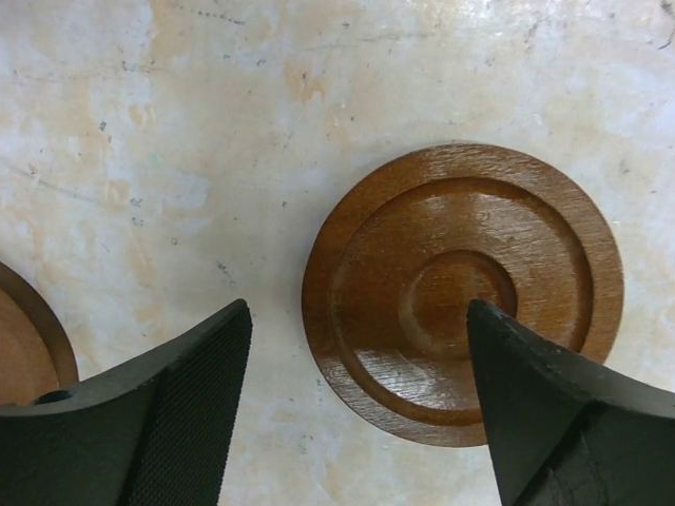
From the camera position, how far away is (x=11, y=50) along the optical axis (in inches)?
6.30

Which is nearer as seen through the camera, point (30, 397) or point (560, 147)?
point (560, 147)

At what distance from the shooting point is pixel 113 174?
16.6 cm

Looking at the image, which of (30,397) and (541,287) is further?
(30,397)

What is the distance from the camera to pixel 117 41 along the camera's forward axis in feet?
0.51

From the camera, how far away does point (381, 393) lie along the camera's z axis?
16.7cm

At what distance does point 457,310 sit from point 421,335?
0.052 ft

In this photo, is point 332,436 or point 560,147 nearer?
point 560,147

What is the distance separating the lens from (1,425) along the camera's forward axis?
46 mm

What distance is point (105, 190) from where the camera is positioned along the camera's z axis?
0.17m

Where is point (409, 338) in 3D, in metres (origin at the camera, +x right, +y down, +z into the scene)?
(0.026, 0.031, 0.164)

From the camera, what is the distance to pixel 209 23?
0.15 m

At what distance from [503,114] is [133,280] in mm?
146

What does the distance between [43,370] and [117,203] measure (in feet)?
0.23

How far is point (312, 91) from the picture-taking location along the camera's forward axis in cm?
15.4

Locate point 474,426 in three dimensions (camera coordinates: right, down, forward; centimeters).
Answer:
(5.1, 6.5, 16.8)

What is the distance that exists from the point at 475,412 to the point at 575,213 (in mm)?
81
